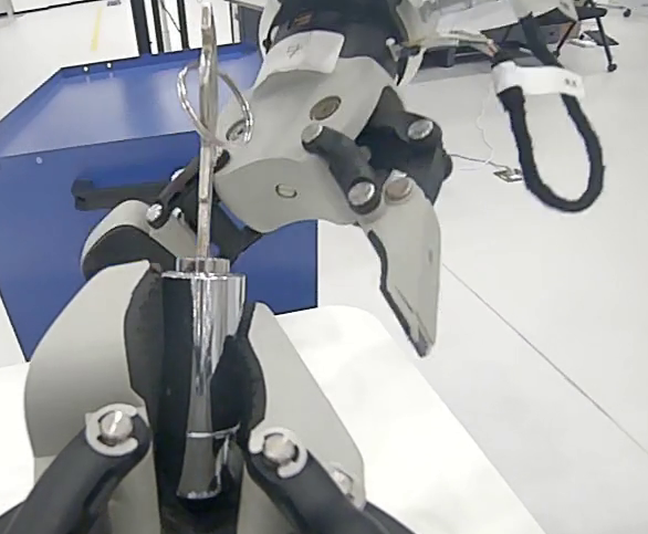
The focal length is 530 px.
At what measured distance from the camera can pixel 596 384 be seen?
4.871ft

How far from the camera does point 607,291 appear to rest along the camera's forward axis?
6.124 ft

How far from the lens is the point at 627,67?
4.300m

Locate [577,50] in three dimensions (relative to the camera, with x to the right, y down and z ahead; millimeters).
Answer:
(1995, -1721, 4849)

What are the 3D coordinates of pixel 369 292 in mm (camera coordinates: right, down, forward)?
(149, 87, 1861)

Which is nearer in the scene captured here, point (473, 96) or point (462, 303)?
point (462, 303)

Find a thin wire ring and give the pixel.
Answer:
[184, 97]

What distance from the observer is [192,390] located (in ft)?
0.338

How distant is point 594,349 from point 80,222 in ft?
4.821

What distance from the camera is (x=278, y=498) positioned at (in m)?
0.076

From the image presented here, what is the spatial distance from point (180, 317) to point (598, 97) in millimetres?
4092

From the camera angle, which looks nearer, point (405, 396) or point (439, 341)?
point (405, 396)

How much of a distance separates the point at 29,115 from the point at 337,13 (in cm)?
69.6

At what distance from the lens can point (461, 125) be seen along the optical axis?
3.315m

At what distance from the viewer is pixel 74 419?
77 millimetres

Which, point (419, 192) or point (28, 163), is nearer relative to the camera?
point (419, 192)

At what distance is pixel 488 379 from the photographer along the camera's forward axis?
1493mm

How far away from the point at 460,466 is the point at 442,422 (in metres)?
0.049
